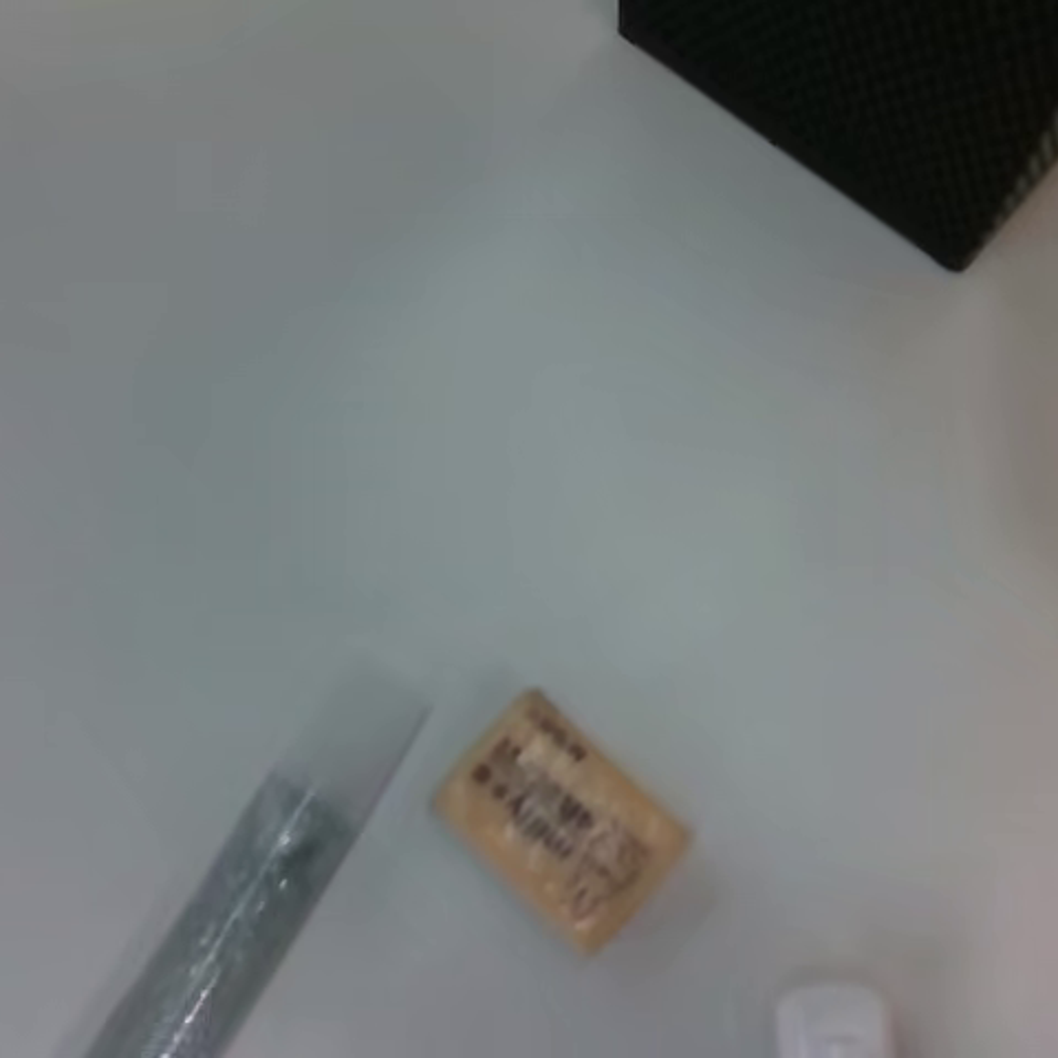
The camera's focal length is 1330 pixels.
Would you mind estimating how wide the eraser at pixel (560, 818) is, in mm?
approximately 22 millimeters
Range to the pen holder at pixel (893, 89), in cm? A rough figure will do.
approximately 19 centimeters
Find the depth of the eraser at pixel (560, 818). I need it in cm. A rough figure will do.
approximately 19 centimeters
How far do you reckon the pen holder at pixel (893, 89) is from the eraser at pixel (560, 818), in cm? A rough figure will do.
approximately 11 centimeters
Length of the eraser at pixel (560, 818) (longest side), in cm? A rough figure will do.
approximately 3 centimeters
